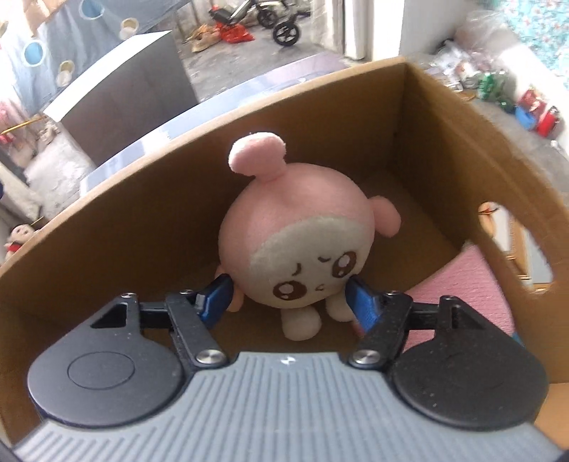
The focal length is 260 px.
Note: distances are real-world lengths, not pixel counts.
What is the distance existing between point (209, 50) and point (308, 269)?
6.040 feet

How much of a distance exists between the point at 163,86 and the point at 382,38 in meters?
1.043

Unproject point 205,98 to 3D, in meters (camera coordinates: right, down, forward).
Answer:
(-0.412, -0.589, 1.177)

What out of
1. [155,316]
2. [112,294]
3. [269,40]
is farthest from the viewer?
[269,40]

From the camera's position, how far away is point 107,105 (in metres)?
0.756

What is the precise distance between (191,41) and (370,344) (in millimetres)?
2049

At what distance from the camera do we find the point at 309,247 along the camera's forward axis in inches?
4.32

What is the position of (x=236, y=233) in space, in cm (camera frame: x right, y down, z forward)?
(-2.3, 0.7, 11.6)

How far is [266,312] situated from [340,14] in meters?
1.418

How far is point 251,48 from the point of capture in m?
1.390

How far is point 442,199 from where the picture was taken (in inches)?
6.82

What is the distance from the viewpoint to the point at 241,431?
39mm

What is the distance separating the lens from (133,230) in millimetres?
125

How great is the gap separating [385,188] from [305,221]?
125mm

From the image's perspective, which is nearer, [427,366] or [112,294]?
[427,366]

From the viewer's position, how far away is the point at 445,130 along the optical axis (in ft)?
0.462

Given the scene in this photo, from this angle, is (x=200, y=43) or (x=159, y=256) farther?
(x=200, y=43)

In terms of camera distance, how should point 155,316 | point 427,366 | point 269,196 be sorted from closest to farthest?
point 427,366 < point 155,316 < point 269,196

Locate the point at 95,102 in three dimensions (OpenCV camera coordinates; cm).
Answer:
(-69.6, -41.7, 70.3)

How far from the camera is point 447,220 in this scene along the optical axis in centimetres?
17.7

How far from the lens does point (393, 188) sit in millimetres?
207

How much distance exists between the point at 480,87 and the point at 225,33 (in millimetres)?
1576
